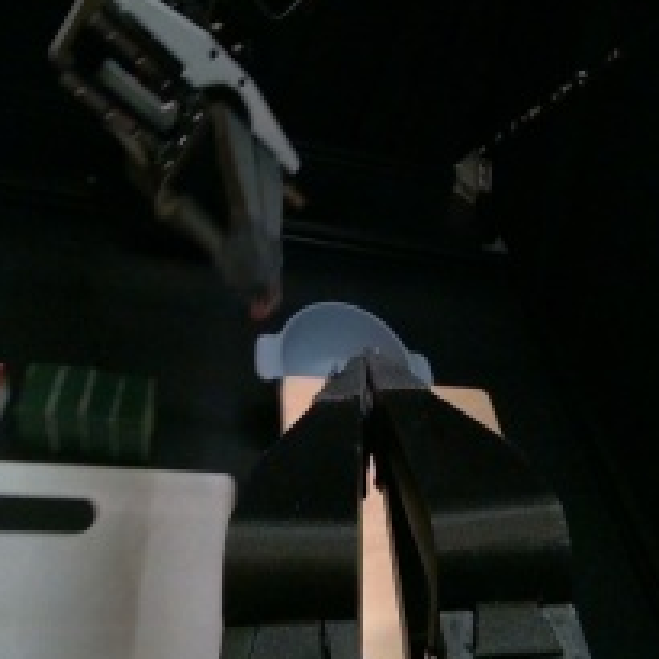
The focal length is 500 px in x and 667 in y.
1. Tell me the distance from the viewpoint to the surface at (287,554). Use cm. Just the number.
7
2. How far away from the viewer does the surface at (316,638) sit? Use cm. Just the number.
7
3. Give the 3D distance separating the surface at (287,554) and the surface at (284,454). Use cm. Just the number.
2
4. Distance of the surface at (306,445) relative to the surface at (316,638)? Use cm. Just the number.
3
